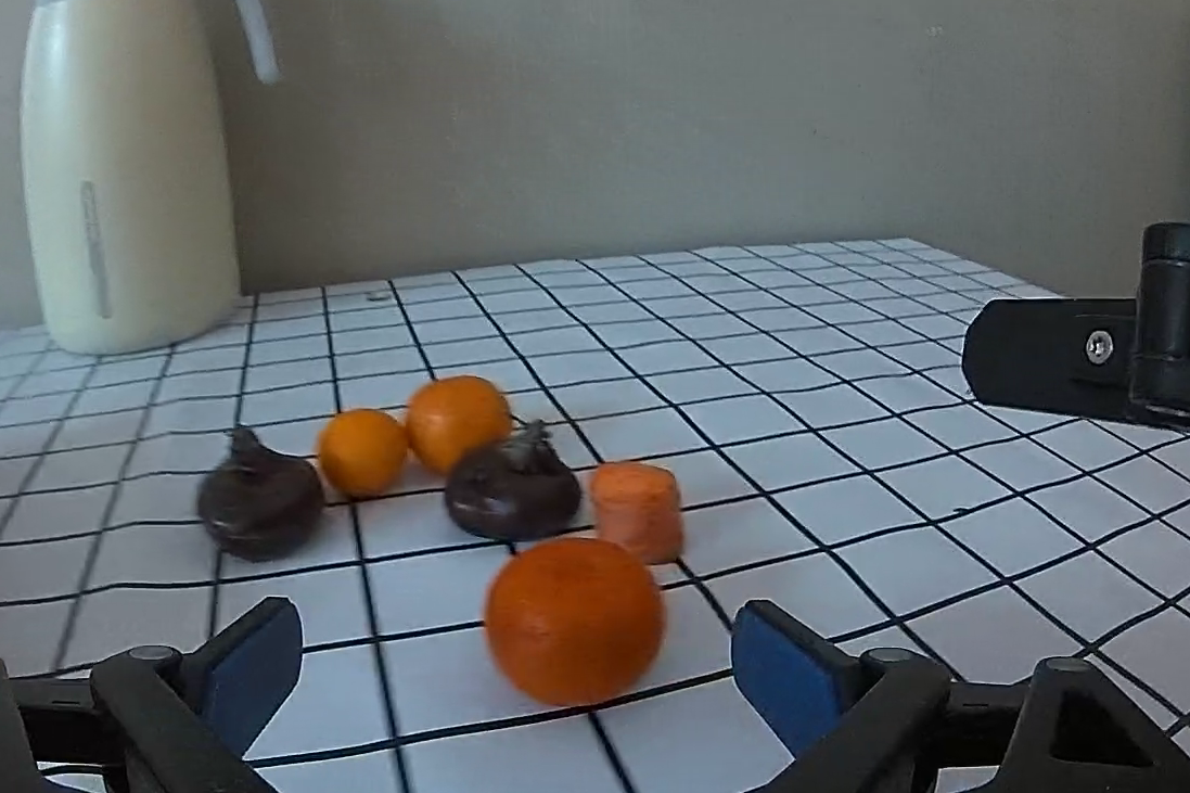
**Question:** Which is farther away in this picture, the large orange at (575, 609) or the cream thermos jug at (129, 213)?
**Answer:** It would be the cream thermos jug.

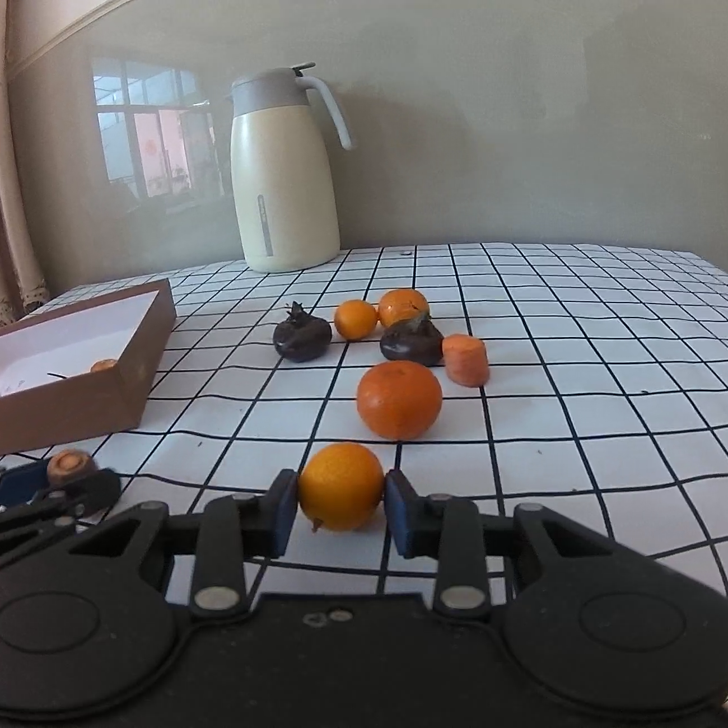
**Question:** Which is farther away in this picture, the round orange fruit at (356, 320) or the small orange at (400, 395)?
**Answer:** It would be the round orange fruit.

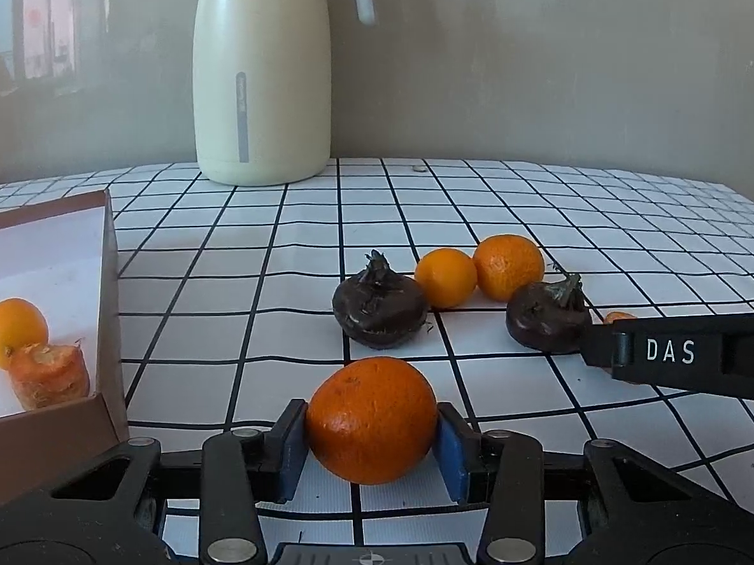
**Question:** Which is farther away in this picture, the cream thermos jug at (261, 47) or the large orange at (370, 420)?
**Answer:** It would be the cream thermos jug.

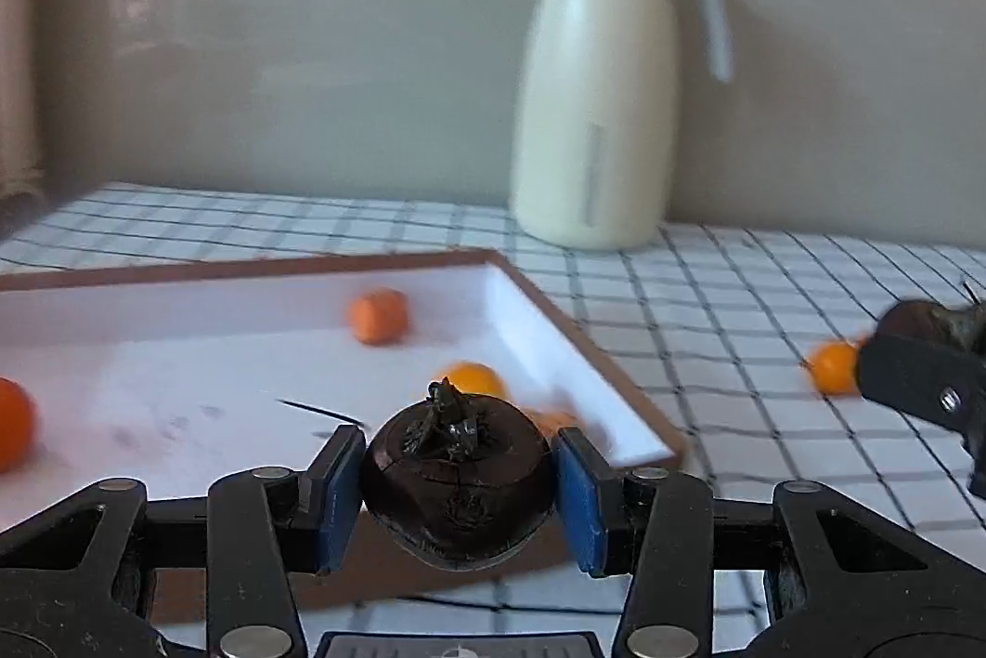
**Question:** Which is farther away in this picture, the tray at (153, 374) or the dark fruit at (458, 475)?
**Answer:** It would be the tray.

